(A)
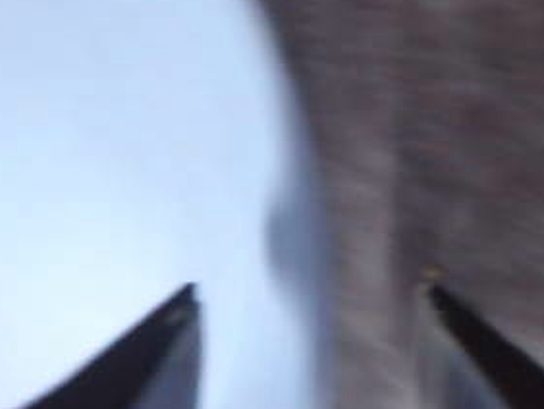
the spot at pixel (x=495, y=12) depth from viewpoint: 123 millimetres
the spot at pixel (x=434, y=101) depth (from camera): 131 millimetres
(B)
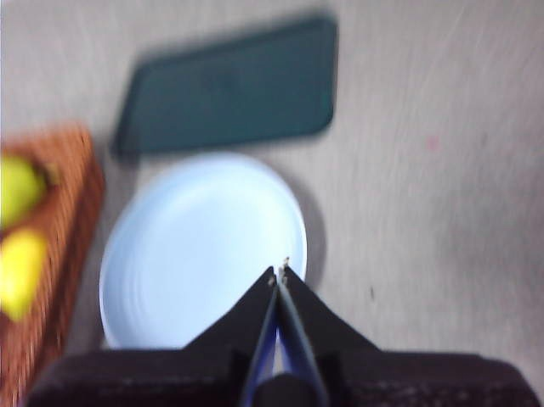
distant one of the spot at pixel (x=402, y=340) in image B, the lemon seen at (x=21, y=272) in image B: the lemon seen at (x=21, y=272) in image B
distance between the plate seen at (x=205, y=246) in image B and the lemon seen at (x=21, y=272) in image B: 178 millimetres
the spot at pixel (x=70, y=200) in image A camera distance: 171 millimetres
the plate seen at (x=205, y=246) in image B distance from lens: 360 millimetres
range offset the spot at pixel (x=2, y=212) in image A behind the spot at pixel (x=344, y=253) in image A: 33 millimetres
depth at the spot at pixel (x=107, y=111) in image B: 487 millimetres
